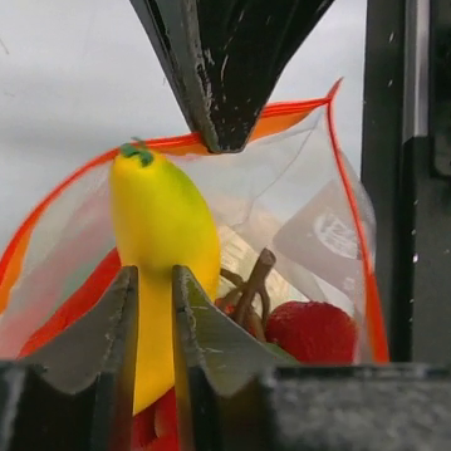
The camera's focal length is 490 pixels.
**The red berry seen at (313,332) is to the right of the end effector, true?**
yep

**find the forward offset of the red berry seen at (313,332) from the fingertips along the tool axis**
6 mm

